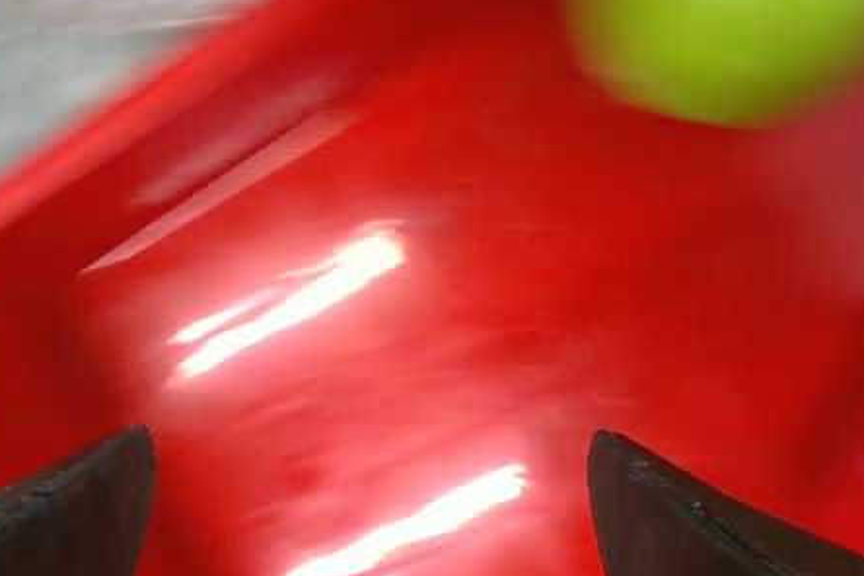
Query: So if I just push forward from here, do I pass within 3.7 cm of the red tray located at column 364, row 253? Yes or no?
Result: no
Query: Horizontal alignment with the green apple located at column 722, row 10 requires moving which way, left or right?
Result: Right, as far as I can tell.
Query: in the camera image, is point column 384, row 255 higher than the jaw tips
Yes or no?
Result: Yes.
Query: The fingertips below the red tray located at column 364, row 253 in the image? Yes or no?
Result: Yes.
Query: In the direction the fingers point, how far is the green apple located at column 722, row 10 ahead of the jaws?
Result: Around 10.2 cm forward.
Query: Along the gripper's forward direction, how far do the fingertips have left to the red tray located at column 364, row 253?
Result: 13.2 cm.
